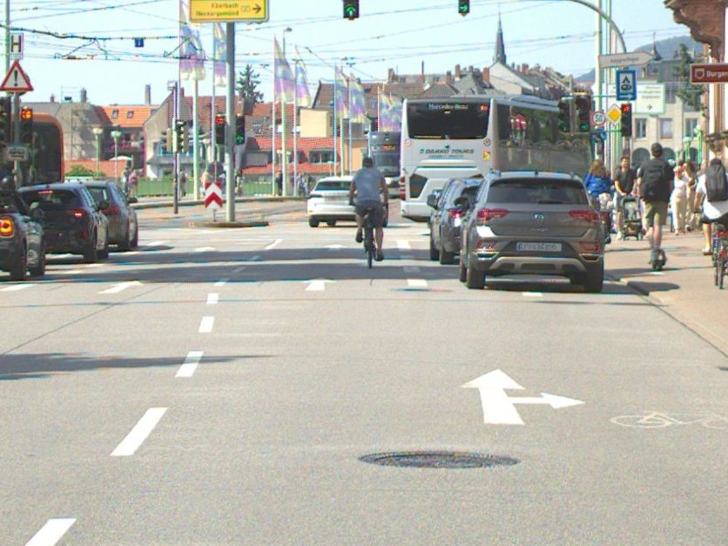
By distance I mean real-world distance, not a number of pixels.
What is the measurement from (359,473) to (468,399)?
16.4 ft

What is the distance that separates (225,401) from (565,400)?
2321mm

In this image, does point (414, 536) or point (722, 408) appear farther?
point (722, 408)

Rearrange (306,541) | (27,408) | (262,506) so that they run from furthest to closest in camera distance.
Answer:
1. (27,408)
2. (262,506)
3. (306,541)

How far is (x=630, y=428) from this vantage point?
1787 centimetres

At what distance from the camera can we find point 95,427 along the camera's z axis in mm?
17479

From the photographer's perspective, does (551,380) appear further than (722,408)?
Yes

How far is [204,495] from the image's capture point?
536 inches

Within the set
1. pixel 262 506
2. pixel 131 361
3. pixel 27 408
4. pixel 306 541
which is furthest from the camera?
pixel 131 361

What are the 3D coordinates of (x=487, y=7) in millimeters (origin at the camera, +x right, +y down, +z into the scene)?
(2999, -6426, 72522)

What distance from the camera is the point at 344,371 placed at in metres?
22.0

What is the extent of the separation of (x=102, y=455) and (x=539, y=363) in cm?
813

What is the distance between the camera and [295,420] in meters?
17.9

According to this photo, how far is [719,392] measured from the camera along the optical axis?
21.0 m

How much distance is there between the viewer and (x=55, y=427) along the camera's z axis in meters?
17.5

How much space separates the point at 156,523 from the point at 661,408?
24.0 feet

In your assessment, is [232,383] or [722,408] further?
[232,383]

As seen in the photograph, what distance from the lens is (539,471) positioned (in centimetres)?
1500

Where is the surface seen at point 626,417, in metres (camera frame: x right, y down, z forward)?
(1.63, 0.89, 18.52)

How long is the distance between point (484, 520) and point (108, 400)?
6.89 metres

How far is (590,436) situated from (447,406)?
1.93 meters

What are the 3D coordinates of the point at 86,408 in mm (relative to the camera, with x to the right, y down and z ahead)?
(-1729, 842, 18624)

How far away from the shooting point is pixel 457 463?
15.3 metres
